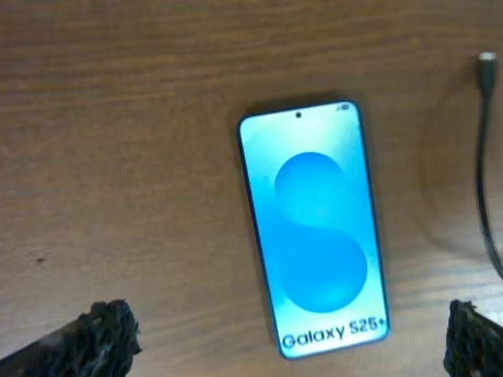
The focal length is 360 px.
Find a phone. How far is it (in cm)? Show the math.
Location: (301, 143)
Endpoints: (296, 109), (333, 348)
Size in pixels = √((333 − 296)² + (348 − 109)²) = 242 px
Physical size ≈ 15.6 cm
Depth = focal length × physical size ÷ size in pixels = 360 × 15.6 ÷ 242 = 23.2 cm
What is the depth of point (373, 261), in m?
0.23
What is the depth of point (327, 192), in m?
0.22
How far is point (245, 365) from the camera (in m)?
0.24
